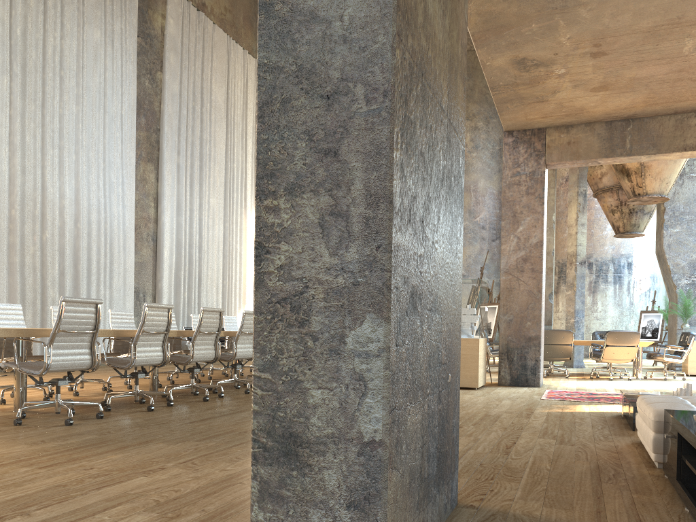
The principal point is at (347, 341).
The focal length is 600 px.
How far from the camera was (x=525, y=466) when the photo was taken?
3.55m

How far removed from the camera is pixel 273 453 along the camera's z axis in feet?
6.00

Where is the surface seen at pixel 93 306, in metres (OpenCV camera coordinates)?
(-2.13, -0.30, 5.01)

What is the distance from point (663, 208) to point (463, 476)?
13574mm

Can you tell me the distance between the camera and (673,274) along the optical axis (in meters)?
14.0

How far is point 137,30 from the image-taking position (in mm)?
13011

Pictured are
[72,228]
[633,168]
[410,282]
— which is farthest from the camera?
[633,168]

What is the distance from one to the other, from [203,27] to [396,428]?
16.0 metres

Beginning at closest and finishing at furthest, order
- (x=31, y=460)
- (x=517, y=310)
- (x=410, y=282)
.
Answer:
1. (x=410, y=282)
2. (x=31, y=460)
3. (x=517, y=310)

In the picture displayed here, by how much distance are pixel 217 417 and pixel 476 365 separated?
4230 millimetres

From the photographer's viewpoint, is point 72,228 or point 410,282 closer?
point 410,282

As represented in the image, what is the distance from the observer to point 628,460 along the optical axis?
12.4 feet

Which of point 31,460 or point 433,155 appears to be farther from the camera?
point 31,460

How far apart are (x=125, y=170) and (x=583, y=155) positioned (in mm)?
8996

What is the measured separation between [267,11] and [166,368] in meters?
10.5

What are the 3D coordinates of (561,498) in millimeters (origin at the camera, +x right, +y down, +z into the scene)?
(1025, 752, 2865)

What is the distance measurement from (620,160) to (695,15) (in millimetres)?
3030

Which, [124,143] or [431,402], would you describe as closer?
[431,402]

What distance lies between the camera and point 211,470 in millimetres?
3324

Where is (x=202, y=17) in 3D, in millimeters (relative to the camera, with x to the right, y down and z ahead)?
(-3618, -8088, 14891)

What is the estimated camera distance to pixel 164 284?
13.8 metres

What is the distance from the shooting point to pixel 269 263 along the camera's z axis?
1829mm

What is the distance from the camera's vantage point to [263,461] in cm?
184
